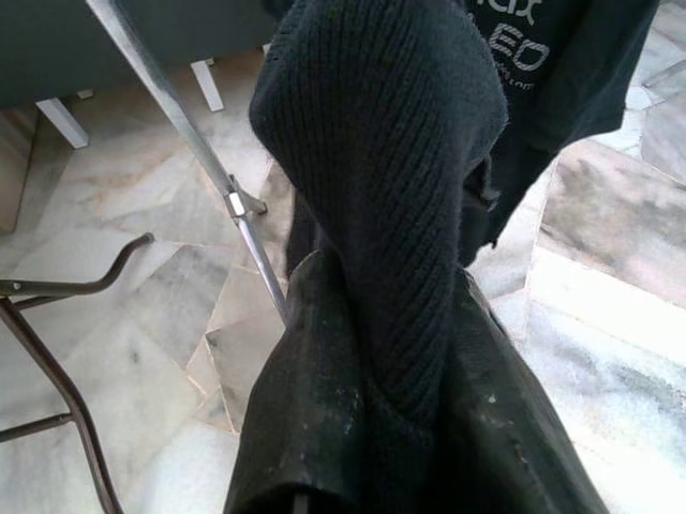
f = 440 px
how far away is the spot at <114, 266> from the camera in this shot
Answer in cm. The camera is 81.8 cm from the spot at <114, 266>.
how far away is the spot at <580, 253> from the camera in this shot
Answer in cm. The camera is 87.0 cm from the spot at <580, 253>.
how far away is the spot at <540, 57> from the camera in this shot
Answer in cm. The camera is 41.4 cm from the spot at <540, 57>.
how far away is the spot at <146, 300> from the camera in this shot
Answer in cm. The camera is 91.0 cm from the spot at <146, 300>.
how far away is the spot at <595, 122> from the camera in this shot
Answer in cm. The camera is 46.3 cm from the spot at <595, 122>.
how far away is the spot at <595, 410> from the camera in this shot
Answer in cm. The camera is 70.9 cm from the spot at <595, 410>.
